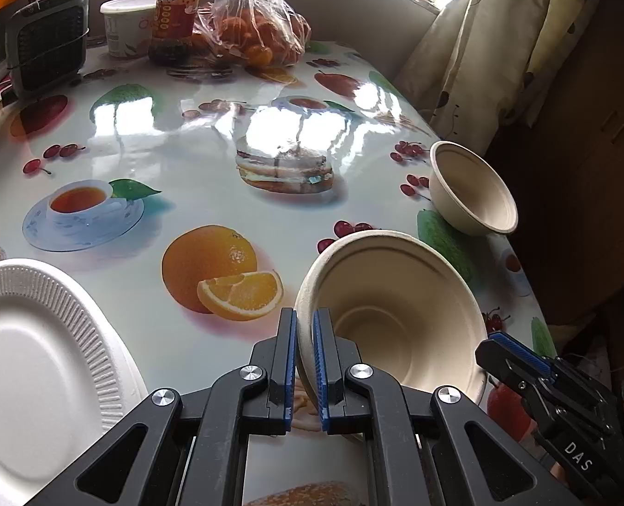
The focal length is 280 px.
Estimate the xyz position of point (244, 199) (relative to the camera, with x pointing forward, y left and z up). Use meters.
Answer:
(0.216, 0.052, 0.042)

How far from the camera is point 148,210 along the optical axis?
18.1 cm

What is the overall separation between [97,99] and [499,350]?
428mm

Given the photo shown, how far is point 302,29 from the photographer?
1.190 feet

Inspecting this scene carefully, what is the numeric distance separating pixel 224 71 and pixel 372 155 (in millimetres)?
231

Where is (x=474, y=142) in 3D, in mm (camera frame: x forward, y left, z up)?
(509, -355, 236)

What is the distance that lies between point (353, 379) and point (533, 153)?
102.1cm

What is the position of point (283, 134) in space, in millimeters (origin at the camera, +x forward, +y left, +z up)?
(275, 29, 122)

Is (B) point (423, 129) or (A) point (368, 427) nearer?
(A) point (368, 427)

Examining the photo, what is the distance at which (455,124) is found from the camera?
50.4 centimetres

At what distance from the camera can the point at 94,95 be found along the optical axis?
219 mm

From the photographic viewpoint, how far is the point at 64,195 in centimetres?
15.7

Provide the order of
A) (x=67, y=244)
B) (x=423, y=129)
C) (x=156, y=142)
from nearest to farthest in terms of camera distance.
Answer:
1. (x=67, y=244)
2. (x=156, y=142)
3. (x=423, y=129)

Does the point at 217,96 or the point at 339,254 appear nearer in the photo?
the point at 339,254

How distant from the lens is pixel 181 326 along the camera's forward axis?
153 millimetres

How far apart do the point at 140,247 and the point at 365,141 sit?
272mm

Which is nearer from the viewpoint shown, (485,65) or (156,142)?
(156,142)

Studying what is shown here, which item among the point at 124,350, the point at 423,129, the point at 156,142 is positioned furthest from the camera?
the point at 423,129

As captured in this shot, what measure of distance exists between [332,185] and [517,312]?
255 mm

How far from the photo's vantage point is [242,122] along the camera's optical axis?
26.5 cm

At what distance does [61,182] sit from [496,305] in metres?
0.429

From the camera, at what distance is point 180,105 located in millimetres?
251

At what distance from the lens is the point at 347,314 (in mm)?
180
